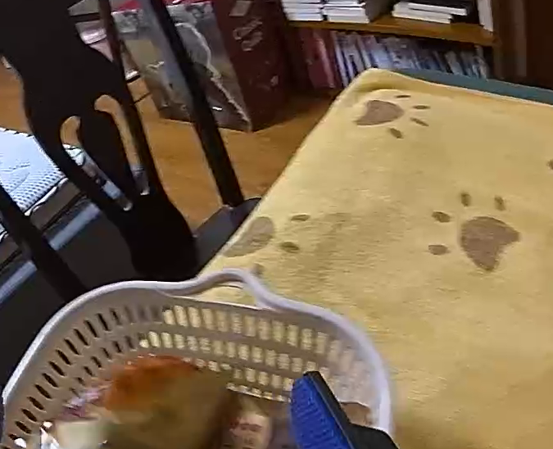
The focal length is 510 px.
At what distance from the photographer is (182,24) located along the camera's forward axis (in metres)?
1.652

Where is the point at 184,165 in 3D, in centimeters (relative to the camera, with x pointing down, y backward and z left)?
(-21.9, -182.5, 33.3)

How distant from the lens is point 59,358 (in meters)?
0.220

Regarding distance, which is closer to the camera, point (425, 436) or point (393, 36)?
point (425, 436)

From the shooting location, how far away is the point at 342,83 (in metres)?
1.887

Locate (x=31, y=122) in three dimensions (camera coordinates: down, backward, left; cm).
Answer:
(-13.6, -58.4, 30.9)

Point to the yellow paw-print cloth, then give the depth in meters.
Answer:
(520, 242), 0.298 meters

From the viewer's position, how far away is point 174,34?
2.323 feet

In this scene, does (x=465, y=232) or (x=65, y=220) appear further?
(x=65, y=220)

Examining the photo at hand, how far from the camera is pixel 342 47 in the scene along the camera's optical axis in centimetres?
175.9

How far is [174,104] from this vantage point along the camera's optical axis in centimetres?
200.6

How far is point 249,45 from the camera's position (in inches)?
67.57

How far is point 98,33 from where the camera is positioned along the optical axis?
241.0 cm

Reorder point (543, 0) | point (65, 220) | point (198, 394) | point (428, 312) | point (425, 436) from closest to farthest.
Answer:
point (198, 394)
point (425, 436)
point (428, 312)
point (65, 220)
point (543, 0)

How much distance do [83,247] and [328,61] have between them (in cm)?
115.3

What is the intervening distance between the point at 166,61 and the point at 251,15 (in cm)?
106.8

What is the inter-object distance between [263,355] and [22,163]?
1.301 meters

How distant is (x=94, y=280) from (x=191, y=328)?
1.096m
